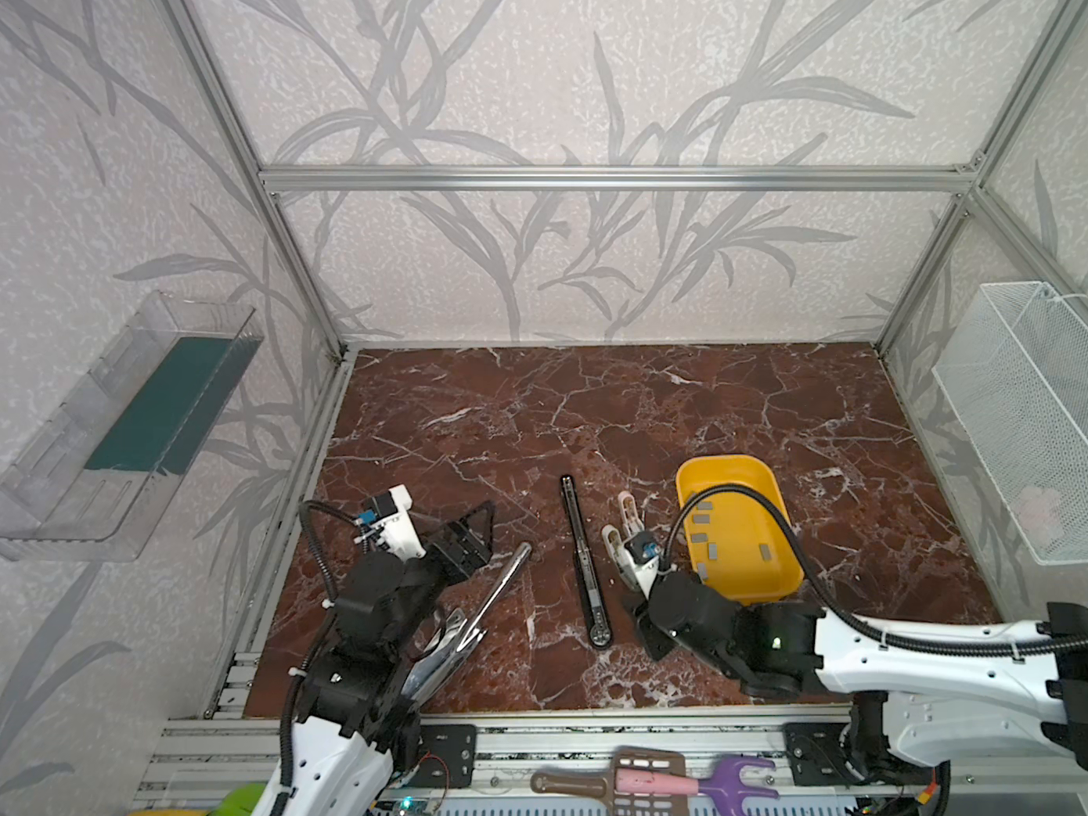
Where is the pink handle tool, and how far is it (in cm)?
(627, 779), 70.9 cm
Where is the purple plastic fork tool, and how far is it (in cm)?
(725, 781), 72.2 cm
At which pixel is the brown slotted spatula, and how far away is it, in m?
(668, 810), 0.722 m
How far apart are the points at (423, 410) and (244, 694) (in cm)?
53.1
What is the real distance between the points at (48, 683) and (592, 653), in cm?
63.1
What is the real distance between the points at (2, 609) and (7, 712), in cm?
10.2
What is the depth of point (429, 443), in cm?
107.9
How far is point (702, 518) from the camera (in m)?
0.975
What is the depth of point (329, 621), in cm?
58.6
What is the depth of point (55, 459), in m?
0.621
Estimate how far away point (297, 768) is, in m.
0.513
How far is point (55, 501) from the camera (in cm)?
62.0
